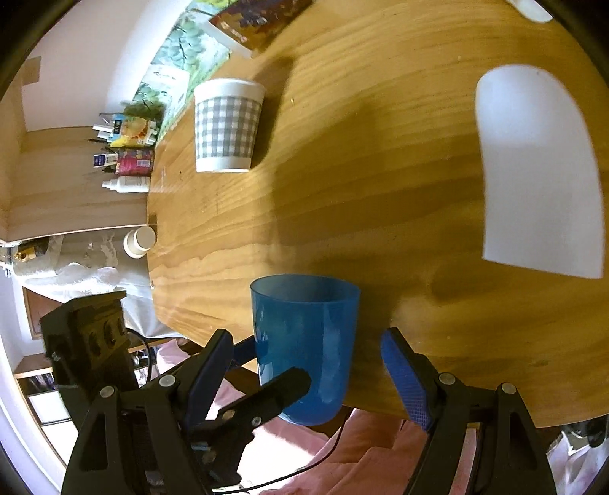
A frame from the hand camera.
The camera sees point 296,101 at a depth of 16.8 cm.
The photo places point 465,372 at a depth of 11.5 cm.
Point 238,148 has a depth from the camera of 17.5 cm.
